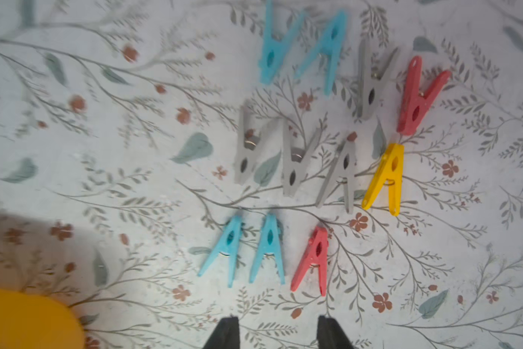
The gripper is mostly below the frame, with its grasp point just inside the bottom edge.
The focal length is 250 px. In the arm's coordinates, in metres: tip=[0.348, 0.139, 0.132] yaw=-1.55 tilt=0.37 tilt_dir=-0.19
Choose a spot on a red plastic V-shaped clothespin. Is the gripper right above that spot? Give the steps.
Red plastic V-shaped clothespin: at (417, 101)
Where the gripper would land: (267, 241)
Error right in the picture ≈ 0.117 m
Error up in the picture ≈ 0.106 m
Picture right, in the arm's axes = (cos(yaw), sin(yaw)) = (cos(-1.55), sin(-1.55)) = (0.021, -1.000)
Picture up, in the arm's axes = (-sin(yaw), cos(yaw)) = (1.000, 0.021)
Move = error right × picture right + error up × picture up = 0.117 × (0.021, -1.000) + 0.106 × (1.000, 0.021) = (0.108, -0.115) m
Target = tip + move = (0.348, 0.139) + (0.108, -0.115) = (0.456, 0.024) m
Distance to move = √(0.108² + (-0.115)²) = 0.158 m
Lined up (within 0.02 m)? 0.158 ≥ 0.02, so no
